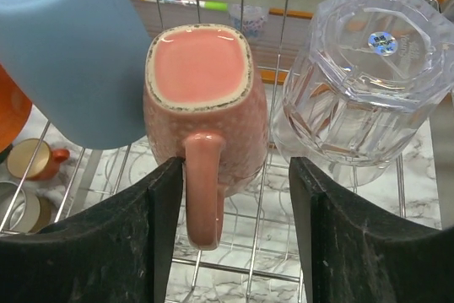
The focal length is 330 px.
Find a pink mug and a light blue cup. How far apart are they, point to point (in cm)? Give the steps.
Pink mug: pixel (205, 98), depth ≈ 11.8 cm
Light blue cup: pixel (61, 25), depth ≈ 12.6 cm
Difference in the image plane ≈ 6.4 cm
Depth difference = 12.6 - 11.8 = 0.8 cm
Total distance = √(difference in the image plane² + depth difference²) = √(6.4² + 0.8²) = 6.4 cm
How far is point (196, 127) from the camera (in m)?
0.12
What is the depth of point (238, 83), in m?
0.12
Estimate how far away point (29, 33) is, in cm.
12.5
